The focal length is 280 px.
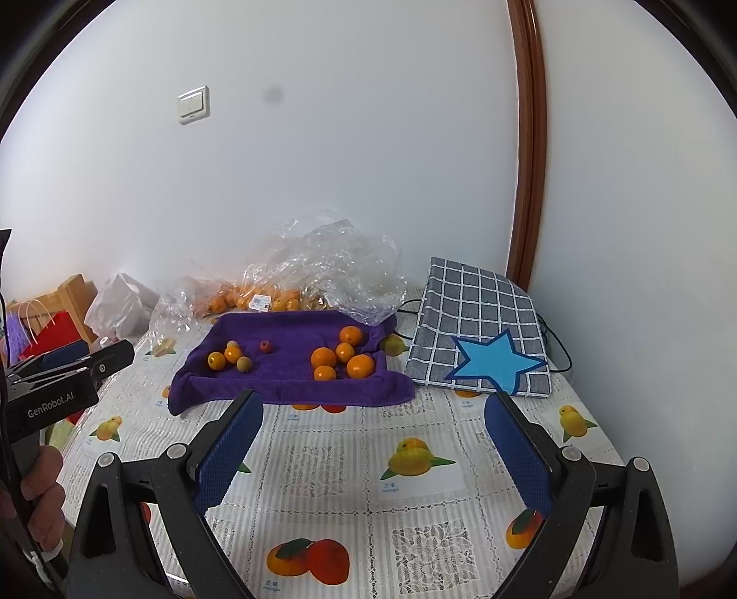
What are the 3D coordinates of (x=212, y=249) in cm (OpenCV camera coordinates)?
(-43.1, -17.0, 65.7)

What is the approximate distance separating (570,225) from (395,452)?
547 mm

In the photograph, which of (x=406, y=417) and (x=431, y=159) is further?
(x=431, y=159)

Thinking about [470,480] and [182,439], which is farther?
[182,439]

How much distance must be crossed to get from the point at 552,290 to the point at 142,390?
2.917 ft

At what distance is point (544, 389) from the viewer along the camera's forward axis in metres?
0.364

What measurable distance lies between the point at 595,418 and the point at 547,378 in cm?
17.9

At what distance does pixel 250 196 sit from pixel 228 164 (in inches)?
4.15

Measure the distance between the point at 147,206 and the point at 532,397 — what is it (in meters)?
0.998

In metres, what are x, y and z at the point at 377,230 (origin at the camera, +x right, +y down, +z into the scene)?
(0.007, -0.199, 0.662)

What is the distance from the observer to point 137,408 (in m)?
0.341

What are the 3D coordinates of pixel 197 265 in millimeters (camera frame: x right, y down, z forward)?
(-494, -133, 675)

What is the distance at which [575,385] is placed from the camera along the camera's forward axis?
1.554 feet

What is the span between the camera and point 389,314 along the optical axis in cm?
51.4

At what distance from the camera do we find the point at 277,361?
1.539ft

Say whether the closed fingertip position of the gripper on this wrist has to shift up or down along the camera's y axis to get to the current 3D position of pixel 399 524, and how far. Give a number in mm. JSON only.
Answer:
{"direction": "down", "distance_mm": 181}

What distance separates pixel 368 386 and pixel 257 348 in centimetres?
24.5

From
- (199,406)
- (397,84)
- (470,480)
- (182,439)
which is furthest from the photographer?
(397,84)

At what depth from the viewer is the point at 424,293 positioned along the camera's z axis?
0.582m

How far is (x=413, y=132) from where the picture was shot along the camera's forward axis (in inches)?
21.18

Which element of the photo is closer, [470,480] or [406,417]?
[470,480]

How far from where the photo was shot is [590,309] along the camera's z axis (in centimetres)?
43.4

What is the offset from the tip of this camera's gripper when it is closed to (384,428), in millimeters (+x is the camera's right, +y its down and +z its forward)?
(13, 115, 222)

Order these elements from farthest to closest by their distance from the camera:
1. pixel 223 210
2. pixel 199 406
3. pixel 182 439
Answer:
pixel 223 210, pixel 199 406, pixel 182 439

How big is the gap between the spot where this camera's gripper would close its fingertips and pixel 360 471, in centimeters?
22.2

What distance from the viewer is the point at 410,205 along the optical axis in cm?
63.2

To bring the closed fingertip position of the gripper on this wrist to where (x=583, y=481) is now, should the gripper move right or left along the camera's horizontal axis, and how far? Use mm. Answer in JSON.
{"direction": "right", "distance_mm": 54}
